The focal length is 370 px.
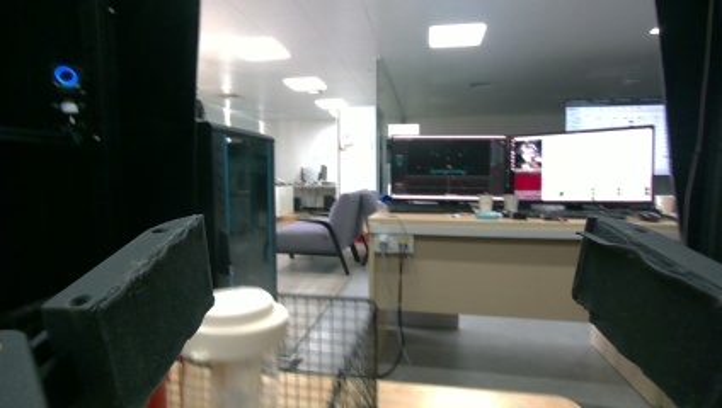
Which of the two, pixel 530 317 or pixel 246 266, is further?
pixel 246 266

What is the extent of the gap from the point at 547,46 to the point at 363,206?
2.954 meters

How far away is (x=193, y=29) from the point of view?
4.344ft

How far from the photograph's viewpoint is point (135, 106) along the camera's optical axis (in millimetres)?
1382

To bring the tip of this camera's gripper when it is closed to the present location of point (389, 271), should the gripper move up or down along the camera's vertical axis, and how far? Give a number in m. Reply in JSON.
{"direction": "down", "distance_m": 0.291}

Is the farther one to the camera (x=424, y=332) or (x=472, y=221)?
(x=424, y=332)

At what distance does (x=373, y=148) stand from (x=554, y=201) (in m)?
3.562

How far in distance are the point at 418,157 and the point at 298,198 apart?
381.1 cm

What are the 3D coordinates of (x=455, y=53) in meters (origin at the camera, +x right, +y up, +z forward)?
(1.192, 1.879, 4.607)

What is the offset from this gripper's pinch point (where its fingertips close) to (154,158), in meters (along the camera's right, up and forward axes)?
(-0.788, 0.176, 1.281)

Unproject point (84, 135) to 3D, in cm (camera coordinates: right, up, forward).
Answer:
(-95.7, 23.8, 127.4)

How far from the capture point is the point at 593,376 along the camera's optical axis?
67.59 inches

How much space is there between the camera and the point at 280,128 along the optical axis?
5611 mm

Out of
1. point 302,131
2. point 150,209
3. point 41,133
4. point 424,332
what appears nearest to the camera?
point 41,133

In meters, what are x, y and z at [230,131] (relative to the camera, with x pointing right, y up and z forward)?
(-0.566, 0.316, 1.618)

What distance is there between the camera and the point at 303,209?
5577 mm

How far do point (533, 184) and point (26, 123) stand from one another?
2080mm

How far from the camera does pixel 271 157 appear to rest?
6.637ft

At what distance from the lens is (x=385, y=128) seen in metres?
5.303

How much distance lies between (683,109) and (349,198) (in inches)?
109.37

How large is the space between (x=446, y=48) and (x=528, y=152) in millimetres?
3061

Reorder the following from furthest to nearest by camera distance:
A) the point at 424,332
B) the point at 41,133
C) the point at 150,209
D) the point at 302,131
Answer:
the point at 302,131, the point at 424,332, the point at 150,209, the point at 41,133

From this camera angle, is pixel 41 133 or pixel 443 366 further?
pixel 443 366

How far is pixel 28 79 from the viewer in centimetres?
117.2

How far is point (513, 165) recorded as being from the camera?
75.70 inches

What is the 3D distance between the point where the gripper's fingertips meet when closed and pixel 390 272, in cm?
155.3

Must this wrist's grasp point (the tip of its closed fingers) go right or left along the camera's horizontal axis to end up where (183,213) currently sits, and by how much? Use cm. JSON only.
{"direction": "left", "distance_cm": 68.1}
